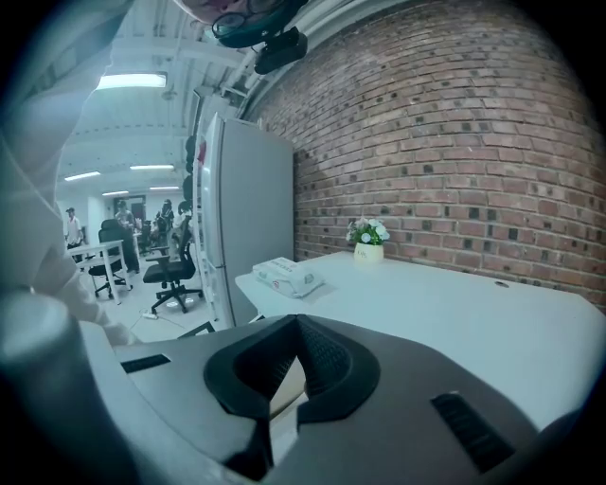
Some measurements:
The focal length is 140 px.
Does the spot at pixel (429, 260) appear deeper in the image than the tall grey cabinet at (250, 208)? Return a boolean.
false
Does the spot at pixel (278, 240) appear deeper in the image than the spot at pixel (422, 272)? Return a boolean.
true
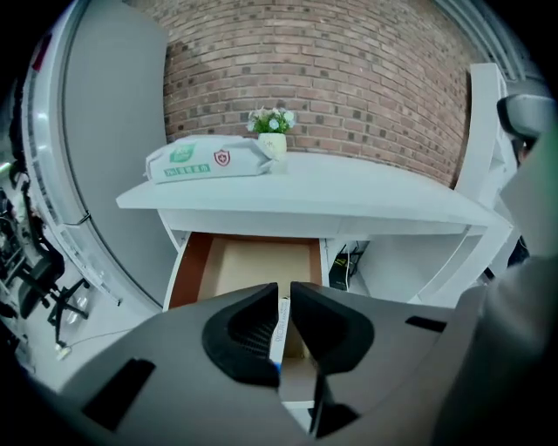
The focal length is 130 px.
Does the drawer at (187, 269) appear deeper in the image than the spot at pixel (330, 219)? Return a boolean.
true
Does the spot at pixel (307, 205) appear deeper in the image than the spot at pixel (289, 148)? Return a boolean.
false
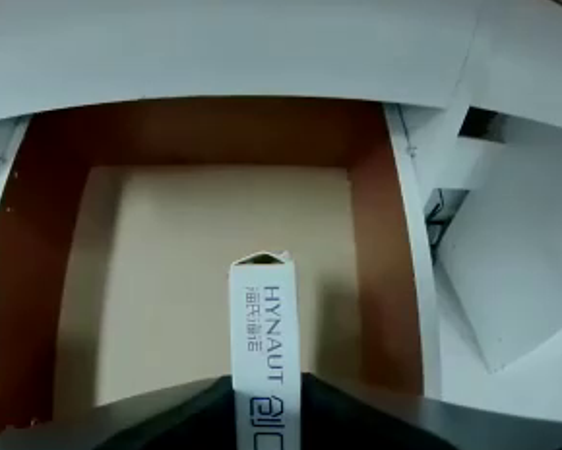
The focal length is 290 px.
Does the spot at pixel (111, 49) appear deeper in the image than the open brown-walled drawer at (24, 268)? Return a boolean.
false
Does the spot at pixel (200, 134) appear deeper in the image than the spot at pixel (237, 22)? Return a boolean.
true
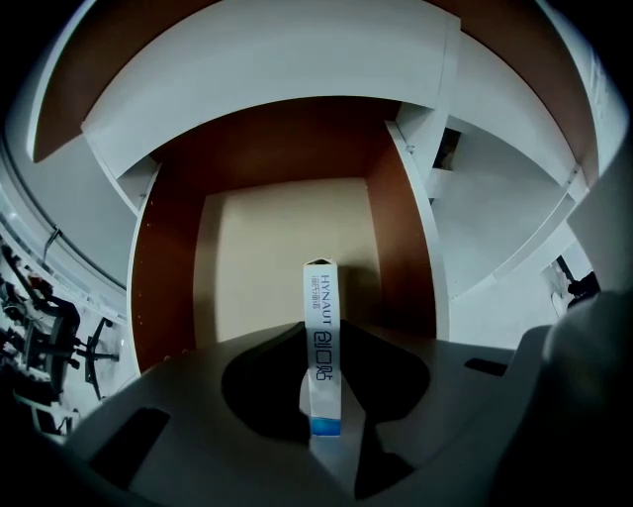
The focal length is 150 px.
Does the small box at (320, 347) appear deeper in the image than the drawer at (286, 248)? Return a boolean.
false
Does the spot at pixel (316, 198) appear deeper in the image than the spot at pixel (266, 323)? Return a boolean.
true
